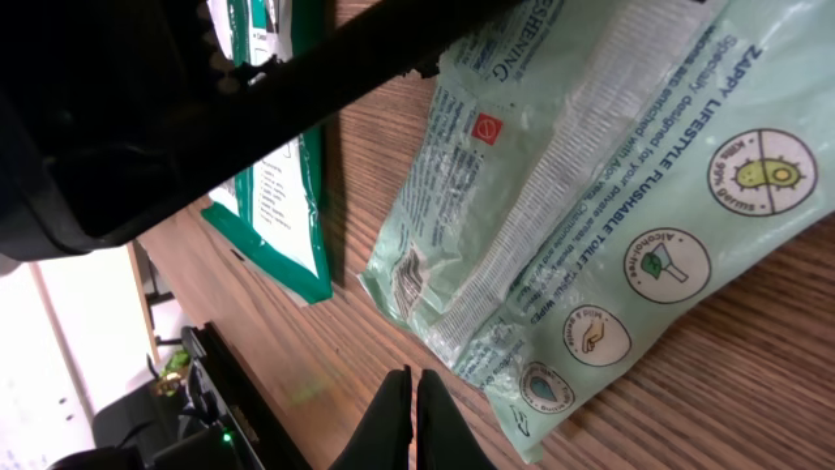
[request] Would the gripper's fingertips need to travel 0.03 metres or less in a straight line to reach the wipes pack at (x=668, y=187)? Format: JSON
[reply] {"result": false}
[request] If the small barcode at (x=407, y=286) is your reference, is the wipes pack up or down in this image? Format: JSON
[reply] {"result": "up"}
[request] in the photo, does the small barcode have to go down or up to get to the green packet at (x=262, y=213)? Format: JSON
[reply] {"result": "up"}
[request] In the picture, is the small barcode further left or further right than the wipes pack? Format: JSON
[reply] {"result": "left"}
[request] I need the wipes pack at the green packet. Do I move it left or right in the picture? Format: JSON
[reply] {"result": "left"}
